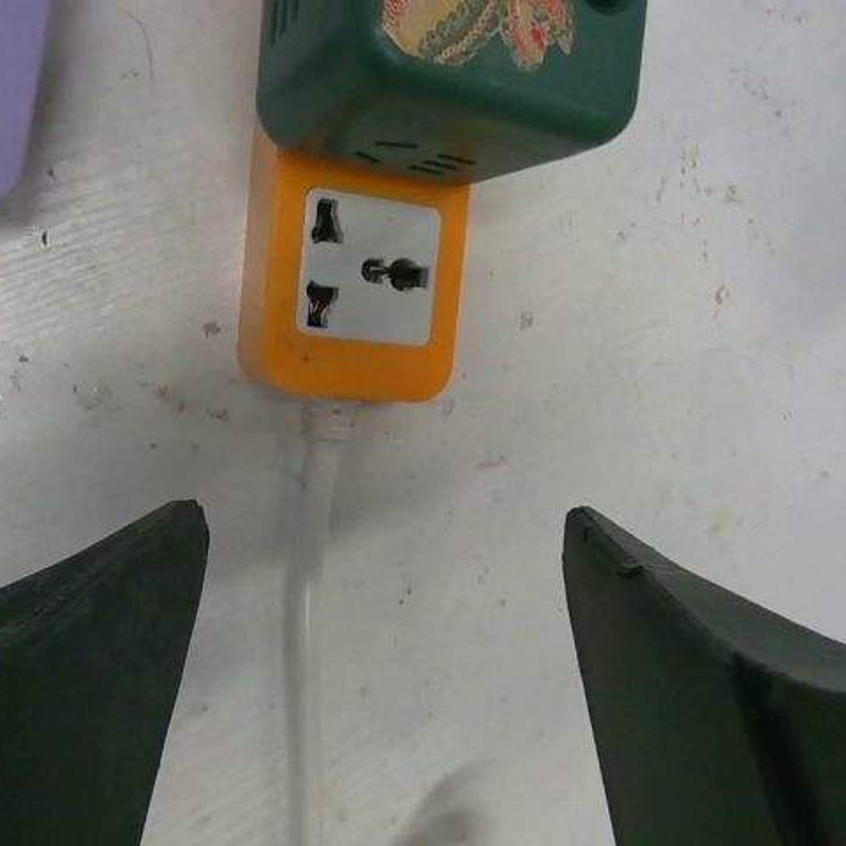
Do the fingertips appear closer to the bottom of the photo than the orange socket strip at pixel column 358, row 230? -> yes
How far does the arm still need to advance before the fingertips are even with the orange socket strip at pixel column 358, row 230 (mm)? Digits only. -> 68
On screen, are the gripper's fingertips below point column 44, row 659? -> no
